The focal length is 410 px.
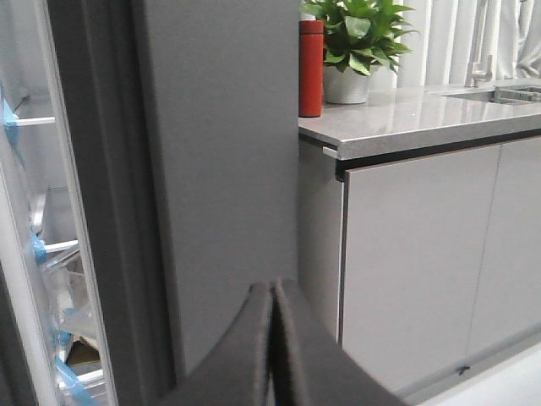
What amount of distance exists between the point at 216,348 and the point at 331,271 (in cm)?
99.0

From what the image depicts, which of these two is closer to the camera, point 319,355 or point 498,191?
point 319,355

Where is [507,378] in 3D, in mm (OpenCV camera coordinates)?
(852, 671, 1521)

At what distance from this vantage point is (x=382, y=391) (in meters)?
0.064

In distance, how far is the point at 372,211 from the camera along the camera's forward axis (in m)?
1.005

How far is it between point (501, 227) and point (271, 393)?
1.376 m

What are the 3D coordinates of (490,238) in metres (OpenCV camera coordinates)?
(0.660, 0.133, 1.271)

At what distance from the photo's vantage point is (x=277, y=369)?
0.314 feet

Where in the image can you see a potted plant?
(355, 42)

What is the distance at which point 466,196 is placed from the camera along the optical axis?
1.164 metres

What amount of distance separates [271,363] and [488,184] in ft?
4.134

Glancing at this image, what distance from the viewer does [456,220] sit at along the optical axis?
46.39 inches

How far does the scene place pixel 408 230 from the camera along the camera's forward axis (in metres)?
1.094

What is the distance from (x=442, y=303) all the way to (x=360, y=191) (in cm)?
56.3

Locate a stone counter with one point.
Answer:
[406, 115]

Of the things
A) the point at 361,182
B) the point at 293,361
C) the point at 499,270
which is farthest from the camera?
the point at 499,270

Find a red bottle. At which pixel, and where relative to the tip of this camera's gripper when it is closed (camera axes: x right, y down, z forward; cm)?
(311,68), offset (9.3, -34.5, 91.5)

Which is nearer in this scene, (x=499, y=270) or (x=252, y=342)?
(x=252, y=342)

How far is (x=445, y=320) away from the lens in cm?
131.5

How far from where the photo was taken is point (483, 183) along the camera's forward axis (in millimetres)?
1183
